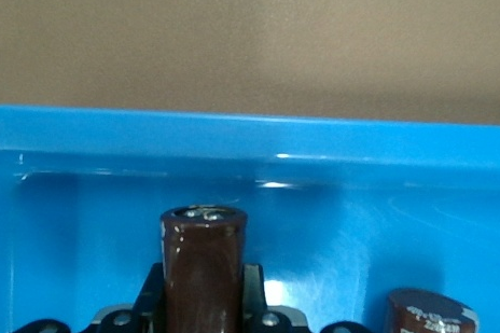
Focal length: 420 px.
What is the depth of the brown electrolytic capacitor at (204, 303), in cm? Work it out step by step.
Actual size ≈ 2.4 cm
Opposite edges: (167, 303), (240, 303)
Apparent size = 240 − 167 = 73 px
Depth = focal length × actual size / apparent size = 420 × 2.4 / 73 = 13.8 cm
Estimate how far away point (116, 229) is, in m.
0.157
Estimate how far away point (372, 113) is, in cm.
16.0
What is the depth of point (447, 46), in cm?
15.9
